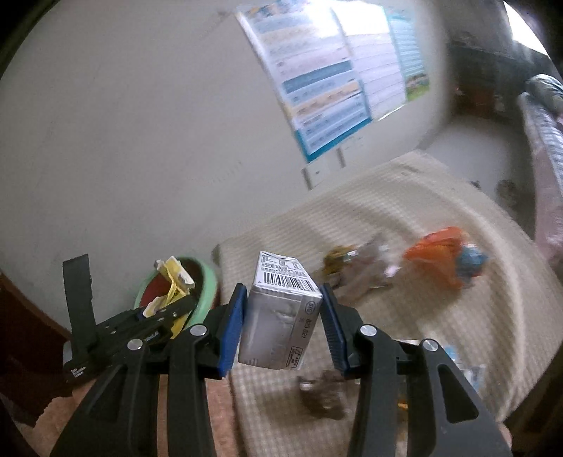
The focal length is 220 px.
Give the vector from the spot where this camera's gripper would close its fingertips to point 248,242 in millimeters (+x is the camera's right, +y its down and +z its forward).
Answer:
(-67, -24, 319)

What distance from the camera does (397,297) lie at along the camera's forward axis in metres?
0.25

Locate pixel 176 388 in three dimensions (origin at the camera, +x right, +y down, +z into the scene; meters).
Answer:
(-0.029, 0.043, 0.044)

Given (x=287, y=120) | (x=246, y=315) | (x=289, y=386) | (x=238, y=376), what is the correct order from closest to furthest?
(x=246, y=315)
(x=289, y=386)
(x=238, y=376)
(x=287, y=120)

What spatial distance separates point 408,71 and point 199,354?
1.37 metres

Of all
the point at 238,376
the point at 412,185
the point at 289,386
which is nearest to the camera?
the point at 289,386

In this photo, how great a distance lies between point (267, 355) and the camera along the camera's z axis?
103 millimetres

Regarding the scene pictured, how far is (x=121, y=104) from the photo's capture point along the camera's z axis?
32.8 centimetres

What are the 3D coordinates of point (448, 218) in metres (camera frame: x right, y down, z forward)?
(0.290, -0.030, 0.289)

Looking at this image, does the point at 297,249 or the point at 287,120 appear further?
the point at 287,120

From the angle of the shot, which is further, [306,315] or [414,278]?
[414,278]

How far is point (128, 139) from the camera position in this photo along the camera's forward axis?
1.247 ft

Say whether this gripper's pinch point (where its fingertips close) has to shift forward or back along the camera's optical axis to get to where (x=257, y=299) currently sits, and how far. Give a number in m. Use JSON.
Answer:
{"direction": "back", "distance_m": 0.029}

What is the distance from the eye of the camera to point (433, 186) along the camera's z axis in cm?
35.0

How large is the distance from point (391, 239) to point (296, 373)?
0.818ft

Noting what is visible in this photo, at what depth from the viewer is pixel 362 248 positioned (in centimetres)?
25.1

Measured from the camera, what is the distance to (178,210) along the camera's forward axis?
0.54 metres

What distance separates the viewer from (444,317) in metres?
0.20

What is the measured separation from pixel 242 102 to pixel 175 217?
1.194 ft

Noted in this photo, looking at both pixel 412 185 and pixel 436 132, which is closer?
pixel 412 185

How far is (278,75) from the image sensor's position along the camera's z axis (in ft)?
1.64

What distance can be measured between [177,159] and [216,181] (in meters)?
0.13

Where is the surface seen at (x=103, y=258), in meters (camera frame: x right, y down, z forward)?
(-0.499, 0.064, 0.454)

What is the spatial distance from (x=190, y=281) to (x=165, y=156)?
14.74 inches

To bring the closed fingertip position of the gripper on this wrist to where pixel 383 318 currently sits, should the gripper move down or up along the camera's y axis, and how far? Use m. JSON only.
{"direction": "down", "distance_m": 0.071}

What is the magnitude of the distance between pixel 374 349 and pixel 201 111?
57.3 cm

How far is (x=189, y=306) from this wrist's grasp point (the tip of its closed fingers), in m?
0.15
